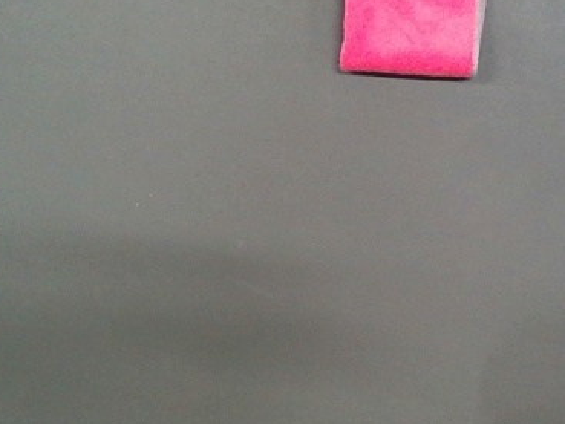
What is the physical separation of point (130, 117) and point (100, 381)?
0.291 metres

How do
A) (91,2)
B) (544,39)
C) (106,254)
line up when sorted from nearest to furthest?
(544,39) < (91,2) < (106,254)

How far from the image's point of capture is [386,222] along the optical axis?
0.566 m

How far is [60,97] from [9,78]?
0.176 ft

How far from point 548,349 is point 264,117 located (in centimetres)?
36.0

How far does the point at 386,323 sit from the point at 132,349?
0.899 ft

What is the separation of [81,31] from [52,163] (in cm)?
13.3

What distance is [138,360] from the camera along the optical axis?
650 mm

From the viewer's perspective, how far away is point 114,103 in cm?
60.0

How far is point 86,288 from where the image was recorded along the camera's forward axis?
25.40 inches

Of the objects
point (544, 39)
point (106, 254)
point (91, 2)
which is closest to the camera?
point (544, 39)

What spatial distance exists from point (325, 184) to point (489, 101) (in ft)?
0.557

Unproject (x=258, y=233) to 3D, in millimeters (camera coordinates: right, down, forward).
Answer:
(-23, 22, 595)

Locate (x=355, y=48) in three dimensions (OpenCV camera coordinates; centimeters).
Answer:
(6.6, -14.4, 52.6)

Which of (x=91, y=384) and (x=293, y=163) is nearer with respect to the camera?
(x=293, y=163)

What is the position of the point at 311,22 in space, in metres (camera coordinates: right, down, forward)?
(0.028, -0.172, 0.546)

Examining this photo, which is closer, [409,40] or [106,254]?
[409,40]

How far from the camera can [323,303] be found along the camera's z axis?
59.5 centimetres

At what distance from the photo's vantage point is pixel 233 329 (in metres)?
0.621

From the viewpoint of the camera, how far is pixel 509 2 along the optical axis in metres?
0.506

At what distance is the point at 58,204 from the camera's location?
0.633 metres

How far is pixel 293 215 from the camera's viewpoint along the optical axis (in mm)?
584

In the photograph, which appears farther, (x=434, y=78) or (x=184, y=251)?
(x=184, y=251)
